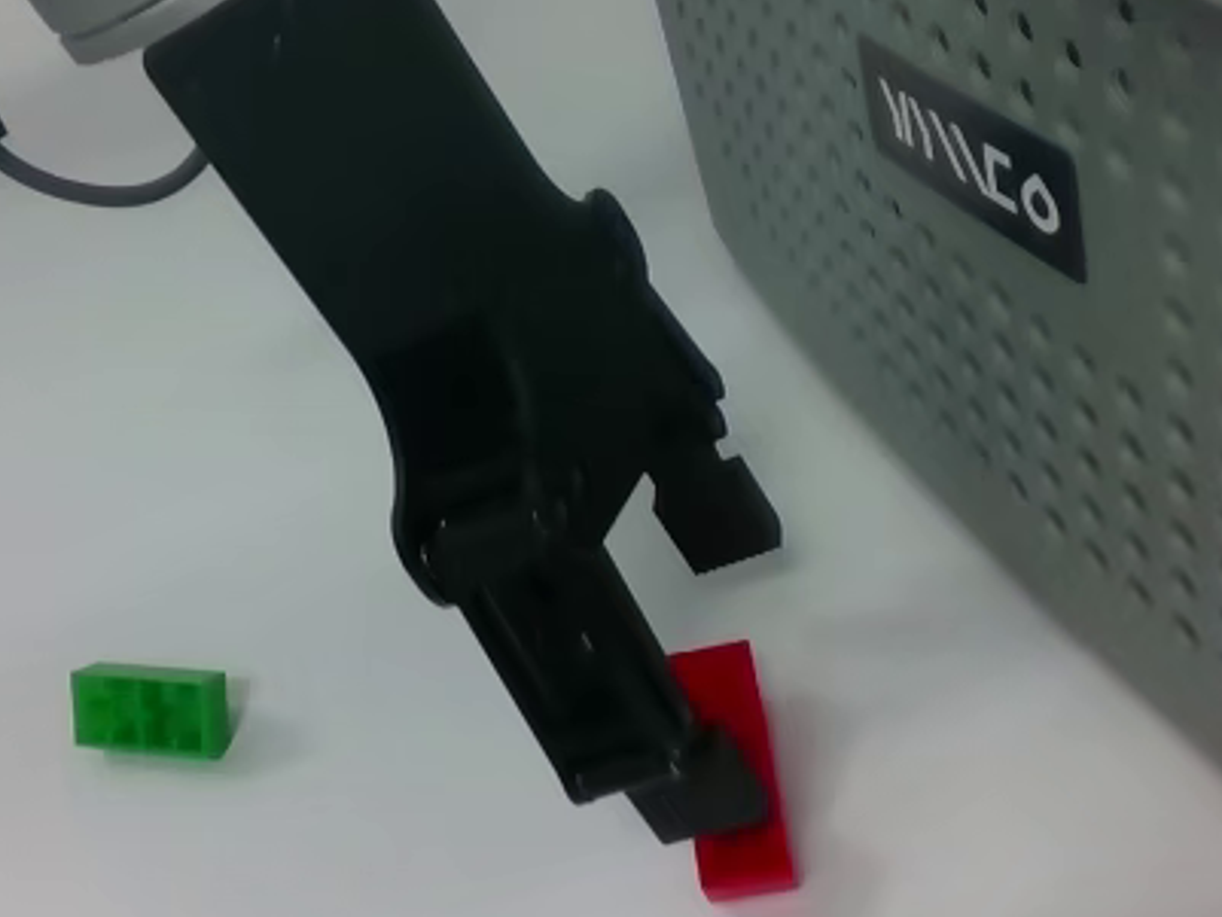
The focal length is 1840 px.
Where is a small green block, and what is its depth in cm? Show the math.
Position in the image: (129, 711)
Opposite edges: (147, 752), (153, 670)
Span in pixels = √((153 − 147)² + (752 − 670)²) = 82 px
True span ≈ 1.6 cm
Distance from the camera = focal length × true span ÷ span in pixels = 1840 × 1.6 ÷ 82 = 35.9 cm
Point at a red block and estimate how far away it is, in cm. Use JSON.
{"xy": [745, 863], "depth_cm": 30.9}
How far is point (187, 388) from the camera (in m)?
0.47
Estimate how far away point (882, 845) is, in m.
0.31
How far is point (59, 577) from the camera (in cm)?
42.7
